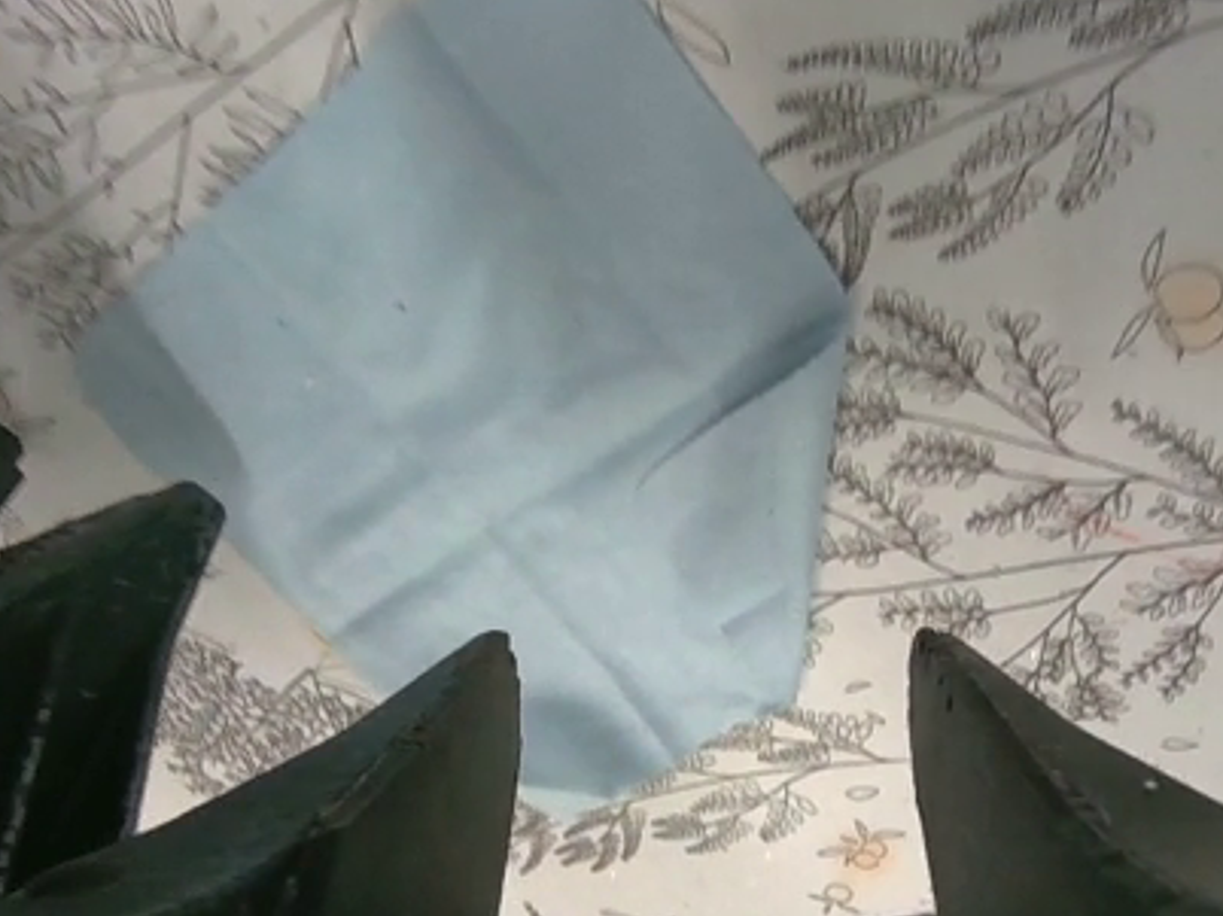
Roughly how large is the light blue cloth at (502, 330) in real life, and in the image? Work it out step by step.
Actual size ≈ 12.0 cm
Edge pixels: (300, 132), (804, 626)
Size in pixels = √((804 − 300)² + (626 − 132)²) = 706 px
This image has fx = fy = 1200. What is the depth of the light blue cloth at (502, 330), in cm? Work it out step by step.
Depth = focal length × actual size ÷ size in pixels = 1200 × 12.0 ÷ 706 = 20.4 cm
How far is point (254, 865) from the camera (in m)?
0.077
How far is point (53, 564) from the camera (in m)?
0.185
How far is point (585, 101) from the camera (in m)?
0.177
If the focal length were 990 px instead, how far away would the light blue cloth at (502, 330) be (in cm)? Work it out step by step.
Depth = focal length × actual size ÷ size in pixels = 990 × 12.0 ÷ 706 = 16.8 cm
